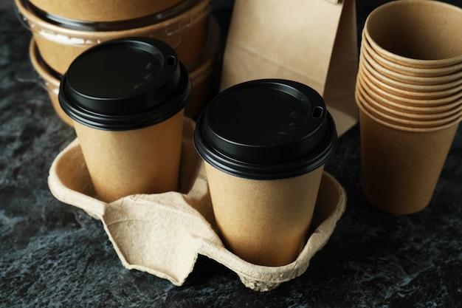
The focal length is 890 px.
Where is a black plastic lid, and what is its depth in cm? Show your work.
Position in the image: (266, 131)
Edge pixels: (194, 132), (334, 128)
Apparent size = √((334 − 194)² + (132 − 128)²) = 140 px
True size ≈ 8.8 cm
Distance = focal length × true size ÷ apparent size = 890 × 8.8 ÷ 140 = 55.9 cm
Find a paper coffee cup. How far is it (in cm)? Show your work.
Position in the image: (265, 165)
Edge pixels: (262, 264), (268, 79)
Apparent size = √((268 − 262)² + (264 − 79)²) = 185 px
True size ≈ 11.8 cm
Distance = focal length × true size ÷ apparent size = 890 × 11.8 ÷ 185 = 56.8 cm
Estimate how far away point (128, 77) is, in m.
0.613
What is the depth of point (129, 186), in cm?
64.3
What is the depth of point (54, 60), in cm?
71.3
